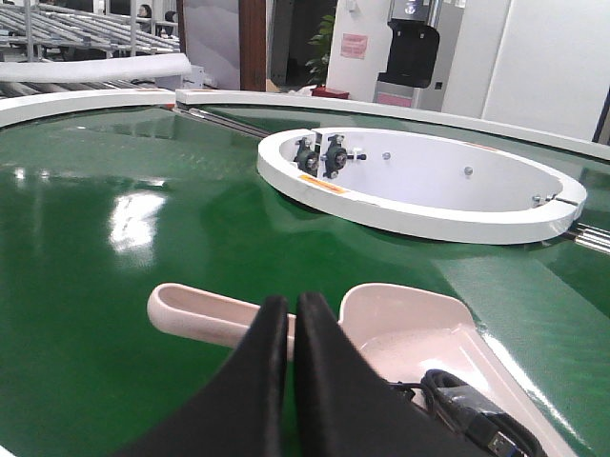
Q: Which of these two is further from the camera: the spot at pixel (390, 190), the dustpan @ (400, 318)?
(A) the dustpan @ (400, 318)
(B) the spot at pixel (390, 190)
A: B
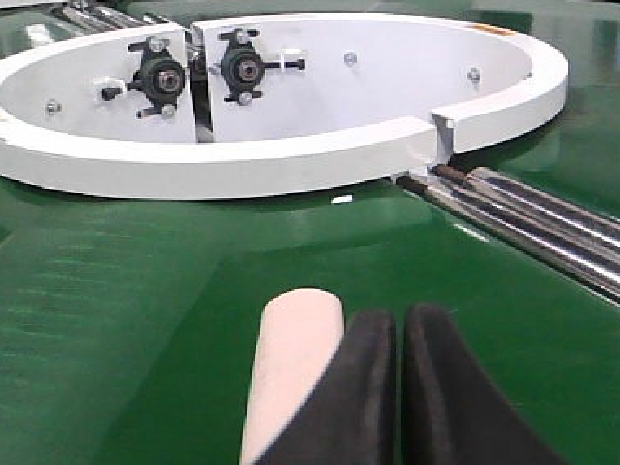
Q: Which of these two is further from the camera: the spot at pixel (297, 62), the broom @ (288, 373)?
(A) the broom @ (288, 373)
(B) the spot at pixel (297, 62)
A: B
